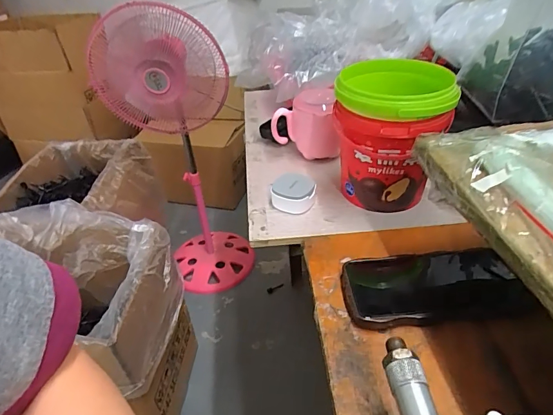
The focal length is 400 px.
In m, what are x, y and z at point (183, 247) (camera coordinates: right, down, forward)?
(-0.351, 0.149, 1.506)

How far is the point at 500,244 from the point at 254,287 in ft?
3.752

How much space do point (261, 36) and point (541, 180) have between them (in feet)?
1.616

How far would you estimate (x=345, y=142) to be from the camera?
1.541 ft

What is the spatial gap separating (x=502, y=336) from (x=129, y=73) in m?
0.961

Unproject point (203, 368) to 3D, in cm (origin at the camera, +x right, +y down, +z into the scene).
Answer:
(-21.8, 47.9, 119.0)

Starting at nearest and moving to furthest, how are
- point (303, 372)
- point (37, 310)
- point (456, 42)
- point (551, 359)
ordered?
point (37, 310)
point (551, 359)
point (456, 42)
point (303, 372)

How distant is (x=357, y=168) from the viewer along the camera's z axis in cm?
48.2

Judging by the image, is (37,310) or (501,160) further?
(501,160)

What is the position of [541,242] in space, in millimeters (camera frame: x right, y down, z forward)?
(162, 21, 244)

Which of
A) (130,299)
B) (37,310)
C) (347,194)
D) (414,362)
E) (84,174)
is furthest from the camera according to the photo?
(84,174)

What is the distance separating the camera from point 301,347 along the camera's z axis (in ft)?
3.889

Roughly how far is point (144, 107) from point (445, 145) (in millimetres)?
871

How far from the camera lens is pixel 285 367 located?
1.156 meters

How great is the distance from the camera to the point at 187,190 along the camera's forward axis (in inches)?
65.27

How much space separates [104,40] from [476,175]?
36.95 inches

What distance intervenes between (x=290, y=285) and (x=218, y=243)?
1.058ft

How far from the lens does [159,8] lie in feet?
2.966

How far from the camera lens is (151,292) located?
2.572 ft

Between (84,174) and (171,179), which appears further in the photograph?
(171,179)

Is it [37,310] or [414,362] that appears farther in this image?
[414,362]

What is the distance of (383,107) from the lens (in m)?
0.415

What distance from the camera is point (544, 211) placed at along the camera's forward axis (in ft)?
0.831
